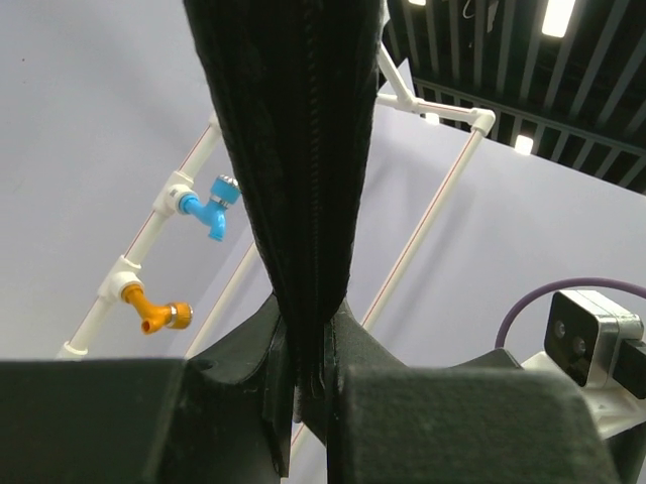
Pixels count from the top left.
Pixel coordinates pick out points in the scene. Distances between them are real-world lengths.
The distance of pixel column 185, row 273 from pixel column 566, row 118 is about 246.9 centimeters.
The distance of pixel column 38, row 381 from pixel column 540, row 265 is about 89.7 centimeters.
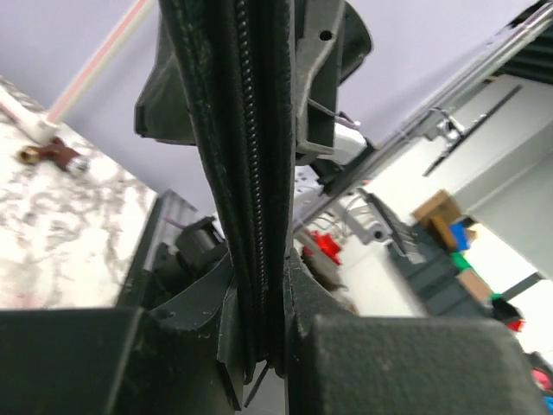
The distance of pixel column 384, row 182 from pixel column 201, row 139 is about 339.0 centimeters.
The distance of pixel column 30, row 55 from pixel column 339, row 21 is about 71.1 centimeters.
